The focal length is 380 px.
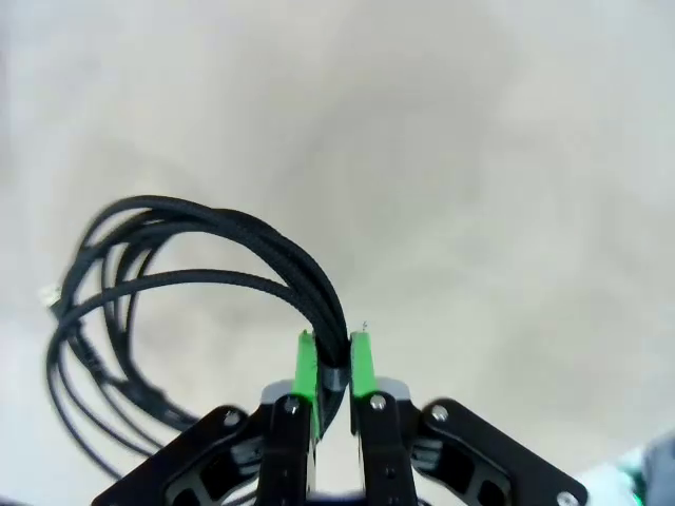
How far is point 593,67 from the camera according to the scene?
20.9 centimetres

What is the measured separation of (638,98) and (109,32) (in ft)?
1.316

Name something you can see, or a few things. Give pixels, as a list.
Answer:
- coil [158, 264]

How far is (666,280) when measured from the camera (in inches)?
9.82

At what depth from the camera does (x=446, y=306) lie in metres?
0.252

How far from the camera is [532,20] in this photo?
0.202 metres

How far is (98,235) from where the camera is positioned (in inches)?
9.43

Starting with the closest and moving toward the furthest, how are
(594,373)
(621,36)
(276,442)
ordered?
(276,442) → (621,36) → (594,373)

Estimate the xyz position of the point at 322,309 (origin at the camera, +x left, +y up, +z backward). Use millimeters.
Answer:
(5, -19, -144)

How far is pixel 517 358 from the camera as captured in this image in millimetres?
263

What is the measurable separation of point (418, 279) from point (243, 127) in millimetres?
149

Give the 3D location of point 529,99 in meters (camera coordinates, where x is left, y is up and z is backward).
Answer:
(-0.129, 0.107, -0.217)

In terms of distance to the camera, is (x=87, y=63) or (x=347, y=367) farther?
(x=87, y=63)

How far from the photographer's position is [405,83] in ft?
0.708

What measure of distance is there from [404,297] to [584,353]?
6.65 inches

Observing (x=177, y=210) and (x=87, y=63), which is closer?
(x=177, y=210)

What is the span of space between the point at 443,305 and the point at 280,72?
18.5 cm

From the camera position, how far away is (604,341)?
261mm
